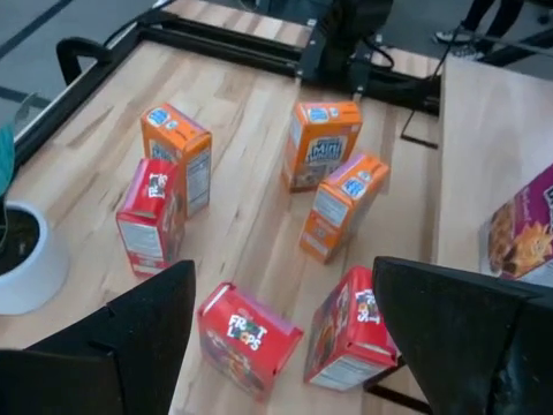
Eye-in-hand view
**I'd like to know which is nearer the camera: the spot at pixel column 74, row 206 or the spot at pixel column 63, row 272.
[A] the spot at pixel column 63, row 272
[B] the spot at pixel column 74, row 206**
[A]

**How much larger is the depth of the spot at pixel column 375, row 120 than that of the spot at pixel column 187, row 211?
[A] 0.185 metres
[B] 0.131 metres**
[A]

**Let me know the depth of the spot at pixel column 404, row 319.
[A] 0.165 metres
[B] 0.027 metres
[C] 0.050 metres
[D] 0.091 metres**
[D]

**Work out how far the spot at pixel column 325, row 324 is from the camera's viewpoint.
[A] 0.364 metres
[B] 0.534 metres**
[A]

